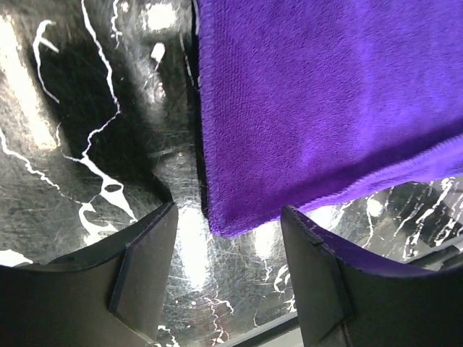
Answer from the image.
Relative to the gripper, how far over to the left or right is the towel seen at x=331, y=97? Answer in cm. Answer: right by 5.4cm
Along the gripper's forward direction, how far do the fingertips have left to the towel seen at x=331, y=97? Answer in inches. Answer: 1.8in
